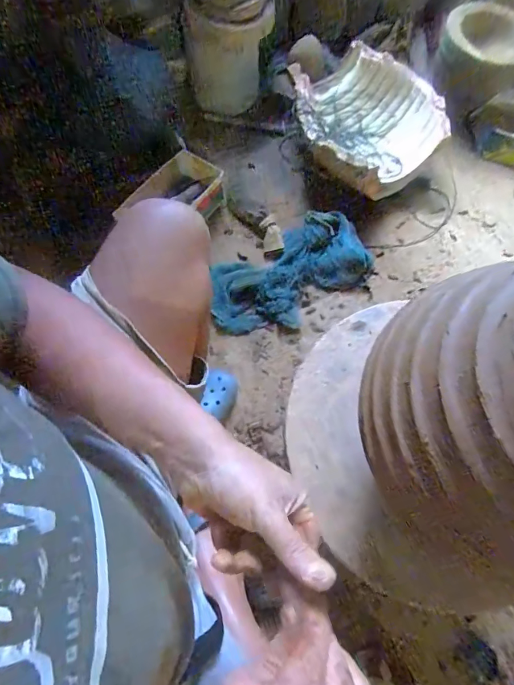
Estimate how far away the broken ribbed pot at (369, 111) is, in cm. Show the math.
Edges: (289, 66), (420, 172)
Actual size ≈ 39.5 cm
Size in the image = √((420 − 289)² + (172 − 66)²) = 169 px
Focal length ≈ 410 px
Depth = focal length × actual size ÷ size in the image = 410 × 39.5 ÷ 169 = 95.8 cm
